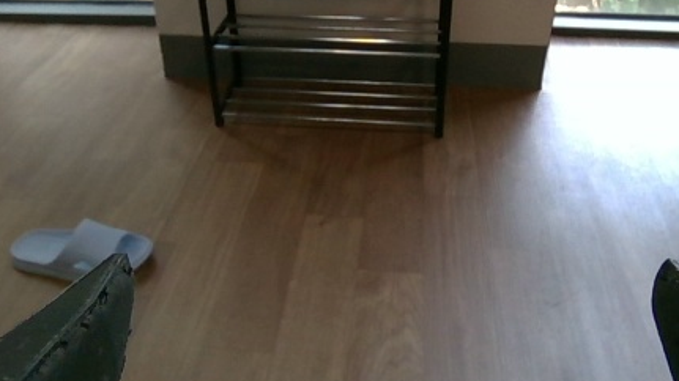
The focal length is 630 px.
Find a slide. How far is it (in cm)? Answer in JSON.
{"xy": [77, 247], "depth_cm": 94.3}
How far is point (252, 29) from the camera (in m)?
1.372
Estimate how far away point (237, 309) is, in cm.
86.3
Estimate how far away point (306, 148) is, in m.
1.204
